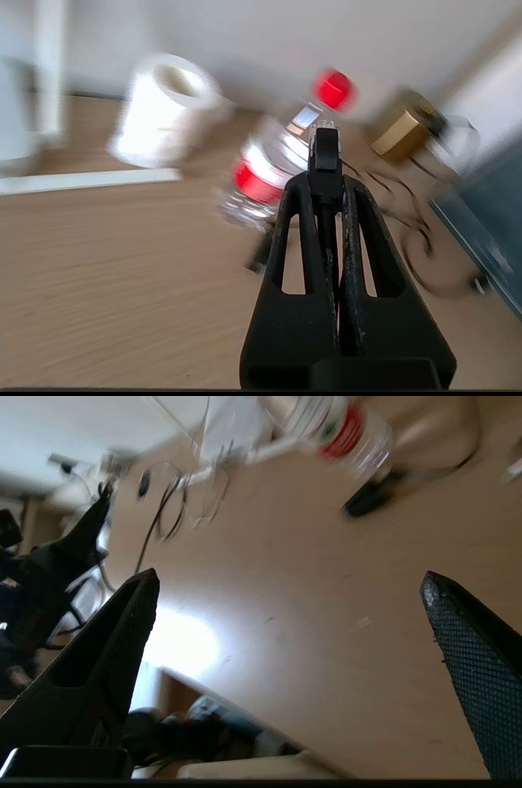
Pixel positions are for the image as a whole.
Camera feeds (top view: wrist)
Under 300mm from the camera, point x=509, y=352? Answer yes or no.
no
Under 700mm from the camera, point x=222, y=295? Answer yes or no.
yes
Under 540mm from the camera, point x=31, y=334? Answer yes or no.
yes
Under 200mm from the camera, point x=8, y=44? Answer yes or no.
no
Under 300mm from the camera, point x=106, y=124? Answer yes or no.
no
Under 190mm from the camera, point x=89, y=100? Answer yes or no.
no
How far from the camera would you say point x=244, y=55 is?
Looks like 485mm.
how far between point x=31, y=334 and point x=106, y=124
About 237mm apart.
